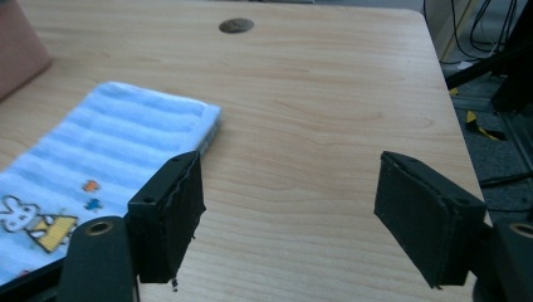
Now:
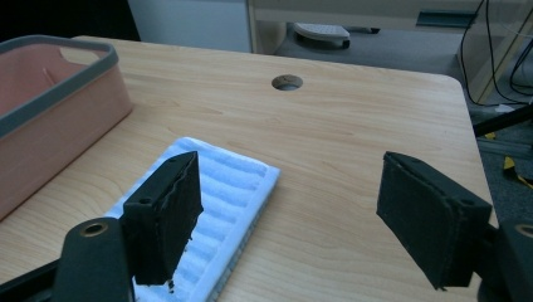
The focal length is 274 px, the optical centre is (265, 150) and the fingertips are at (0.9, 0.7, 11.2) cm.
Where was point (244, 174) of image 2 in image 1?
[178, 116]
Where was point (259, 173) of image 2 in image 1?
[195, 112]
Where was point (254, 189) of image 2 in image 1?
[189, 130]
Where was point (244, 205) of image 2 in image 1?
[176, 149]
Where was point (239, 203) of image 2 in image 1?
[170, 147]
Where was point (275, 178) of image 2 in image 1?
[215, 116]
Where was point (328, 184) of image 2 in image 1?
[281, 122]
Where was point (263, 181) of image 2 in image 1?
[200, 121]
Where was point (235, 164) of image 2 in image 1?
[168, 106]
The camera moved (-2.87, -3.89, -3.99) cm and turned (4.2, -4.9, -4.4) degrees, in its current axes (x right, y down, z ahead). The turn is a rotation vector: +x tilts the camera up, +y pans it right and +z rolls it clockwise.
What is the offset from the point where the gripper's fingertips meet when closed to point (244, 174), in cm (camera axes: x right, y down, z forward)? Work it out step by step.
Same point in image 1: (178, 116)
Lens distortion: small
Corrected for the turn = (178, 116) rotated by (-4.2, 4.9, 4.4) degrees = (206, 131)
Parallax in y = 131 - 174 = -43 px
Pixels from centre = 131 - 150 = -19 px
Depth = (focal length * move down - pixels from centre * move ahead) / parallax = (274 * (-3.89) - (-19) * (-3.99)) / (-43) = (-1065.86 - 75.81) / (-43) = -1141.67 / (-43) = 26.6 cm
Right of the camera = (x - centre x) * depth / focal length = (244 - 265) * 26.6 / 274 = -2.0 cm
Down from the camera = (y - centre y) * depth / focal length = (174 - 150) * 26.6 / 274 = 2.3 cm
Offset = (right, down, depth) - fingertips = (-2.0, 2.3, 26.6) - (0.9, 0.7, 11.2) = (-2.9, 1.6, 15.4) cm
Would the fingertips close on that exact spot? no
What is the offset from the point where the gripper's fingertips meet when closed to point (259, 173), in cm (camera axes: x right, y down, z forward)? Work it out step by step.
Same point in image 1: (195, 112)
Lens distortion: small
Corrected for the turn = (195, 112) rotated by (-4.2, 4.9, 4.4) degrees = (222, 129)
Parallax in y = 129 - 173 = -44 px
Pixels from centre = 129 - 150 = -21 px
Depth = (focal length * move down - pixels from centre * move ahead) / parallax = (274 * (-3.89) - (-21) * (-3.99)) / (-44) = (-1065.86 - 83.79) / (-44) = -1149.65 / (-44) = 26.1 cm
Right of the camera = (x - centre x) * depth / focal length = (259 - 265) * 26.1 / 274 = -0.6 cm
Down from the camera = (y - centre y) * depth / focal length = (173 - 150) * 26.1 / 274 = 2.2 cm
Offset = (right, down, depth) - fingertips = (-0.6, 2.2, 26.1) - (0.9, 0.7, 11.2) = (-1.5, 1.5, 14.9) cm
Would the fingertips close on that exact spot? no
